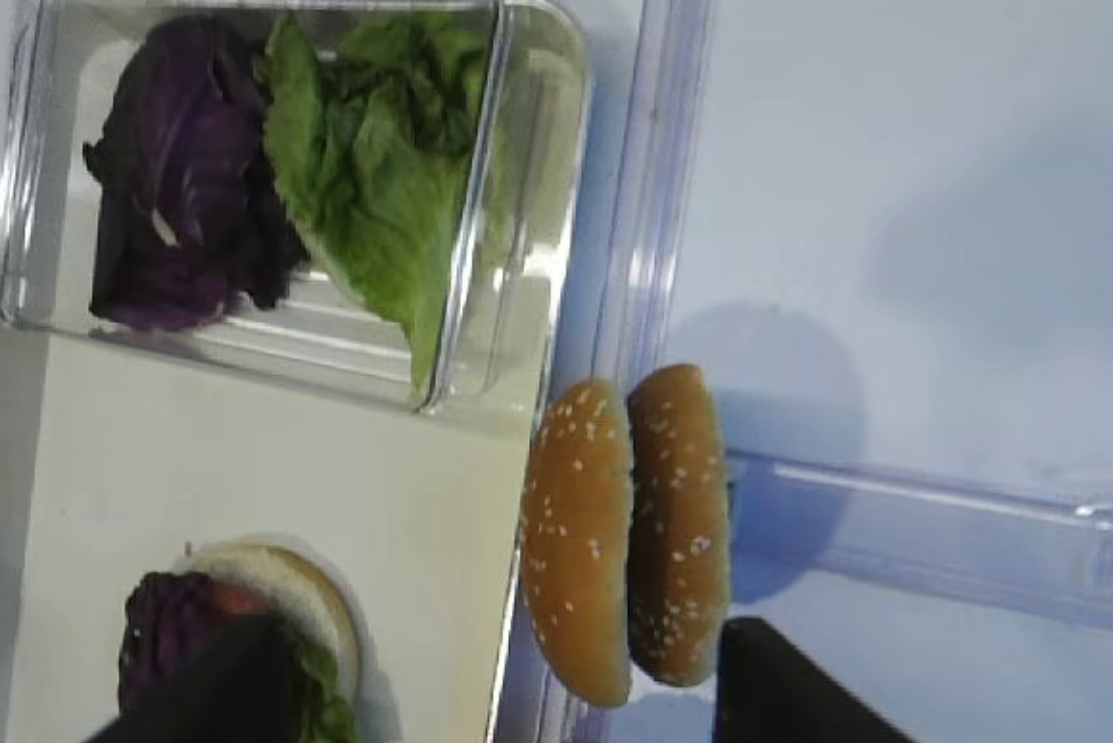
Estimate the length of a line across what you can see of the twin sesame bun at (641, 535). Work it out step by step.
Actual span: about 5.1 cm
Edge pixels: (521, 542), (728, 531)
Span in the image = sqrt((728 - 521)^2 + (542 - 531)^2) = 207 px
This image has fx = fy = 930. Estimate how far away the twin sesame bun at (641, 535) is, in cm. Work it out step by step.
Depth = focal length * actual span / span in the image = 930 * 5.1 / 207 = 22.9 cm
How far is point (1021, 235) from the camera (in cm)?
27.6
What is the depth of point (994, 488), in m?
0.279
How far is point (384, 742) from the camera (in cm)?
35.8
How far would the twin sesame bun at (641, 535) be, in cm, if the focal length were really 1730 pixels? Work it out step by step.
Depth = focal length * actual span / span in the image = 1730 * 5.1 / 207 = 42.6 cm
